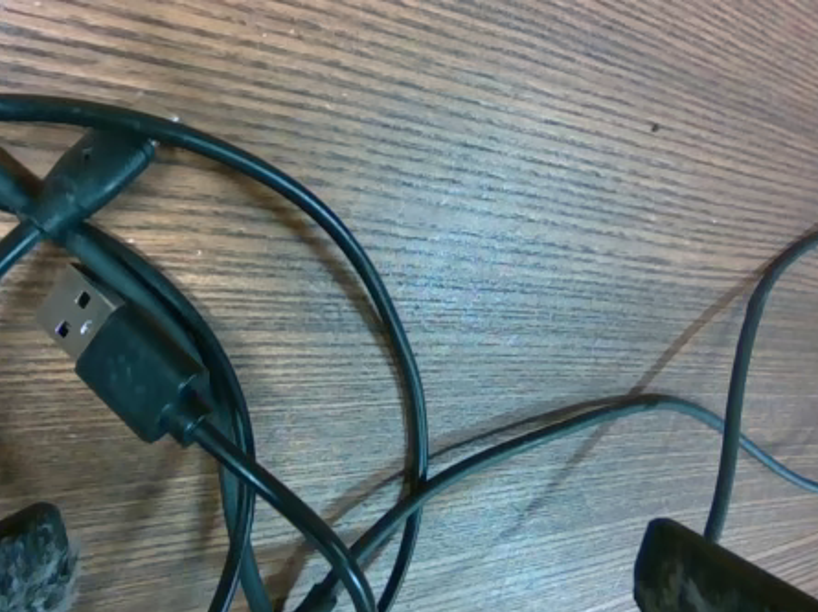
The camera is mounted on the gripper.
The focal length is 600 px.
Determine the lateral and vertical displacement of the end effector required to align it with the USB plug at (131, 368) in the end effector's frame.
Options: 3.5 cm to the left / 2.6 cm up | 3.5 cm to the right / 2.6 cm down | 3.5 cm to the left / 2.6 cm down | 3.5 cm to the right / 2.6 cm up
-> 3.5 cm to the left / 2.6 cm up
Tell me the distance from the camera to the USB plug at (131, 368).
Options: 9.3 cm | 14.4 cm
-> 9.3 cm
